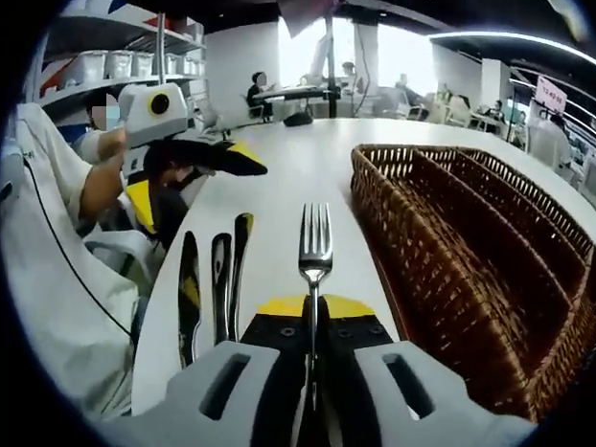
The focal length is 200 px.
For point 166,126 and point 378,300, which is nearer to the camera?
point 378,300

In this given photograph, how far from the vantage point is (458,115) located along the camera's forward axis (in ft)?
6.966

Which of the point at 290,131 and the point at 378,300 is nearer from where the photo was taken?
the point at 378,300

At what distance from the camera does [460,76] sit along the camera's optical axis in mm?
2634

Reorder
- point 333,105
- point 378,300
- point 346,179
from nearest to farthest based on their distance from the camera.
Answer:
1. point 378,300
2. point 346,179
3. point 333,105

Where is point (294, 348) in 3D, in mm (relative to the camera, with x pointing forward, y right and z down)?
(63, -2, 46)

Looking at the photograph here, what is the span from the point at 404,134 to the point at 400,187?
1.078ft

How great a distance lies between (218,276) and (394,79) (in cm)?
457.8

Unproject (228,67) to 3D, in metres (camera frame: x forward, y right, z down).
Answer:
(2.794, -1.368, -2.860)

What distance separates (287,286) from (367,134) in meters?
0.428

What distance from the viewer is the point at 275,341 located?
0.066 m

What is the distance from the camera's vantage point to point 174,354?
0.294ft

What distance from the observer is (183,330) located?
104 millimetres

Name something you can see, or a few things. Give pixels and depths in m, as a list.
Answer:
- knife [188, 296]: 0.126 m
- spoon [220, 283]: 0.135 m
- wicker tray [454, 273]: 0.070 m
- fork [315, 257]: 0.146 m

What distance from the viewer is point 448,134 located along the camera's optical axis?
48.3 cm

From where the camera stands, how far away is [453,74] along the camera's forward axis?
8.736 feet

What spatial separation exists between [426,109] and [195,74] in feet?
13.168

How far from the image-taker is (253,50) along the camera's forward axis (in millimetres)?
2776
